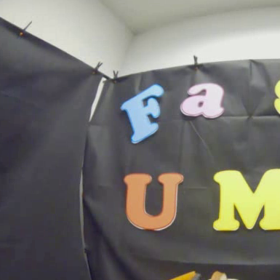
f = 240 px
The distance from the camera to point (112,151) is 1.42 meters.
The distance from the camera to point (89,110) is 1.62 meters.
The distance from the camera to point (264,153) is 0.94 meters.
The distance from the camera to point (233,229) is 0.86 meters.
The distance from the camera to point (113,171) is 1.36 meters.
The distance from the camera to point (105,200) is 1.29 meters.
